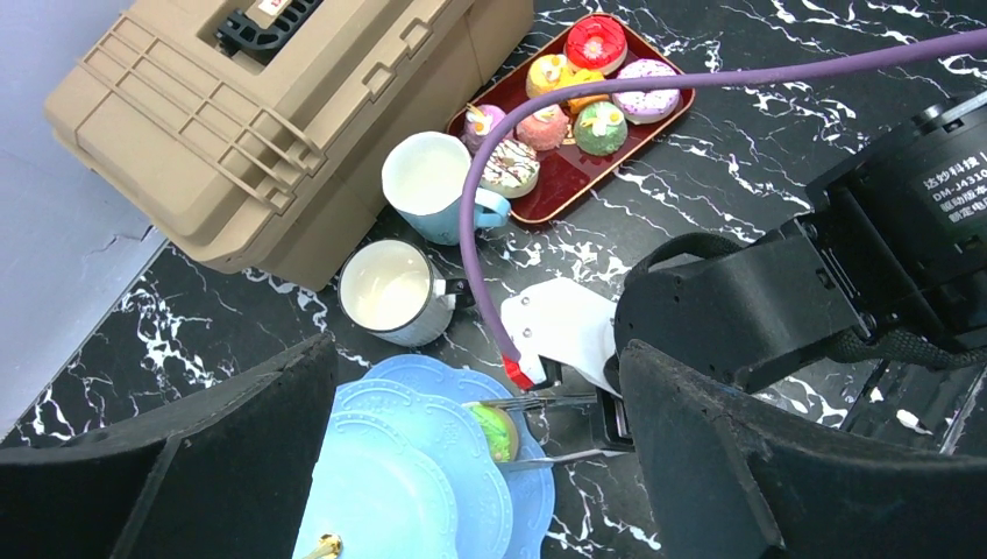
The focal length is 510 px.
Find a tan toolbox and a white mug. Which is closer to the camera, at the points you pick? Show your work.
Tan toolbox: at (241, 142), depth ≈ 36.2 cm
White mug: at (399, 299), depth ≈ 44.2 cm
Depths: 36.2 < 44.2
Closer to the camera: tan toolbox
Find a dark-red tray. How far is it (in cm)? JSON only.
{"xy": [574, 169], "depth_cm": 54.1}
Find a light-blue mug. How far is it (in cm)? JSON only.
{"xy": [426, 165], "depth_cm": 45.4}
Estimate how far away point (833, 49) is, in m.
0.53
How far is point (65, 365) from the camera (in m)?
0.59
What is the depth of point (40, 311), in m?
0.56
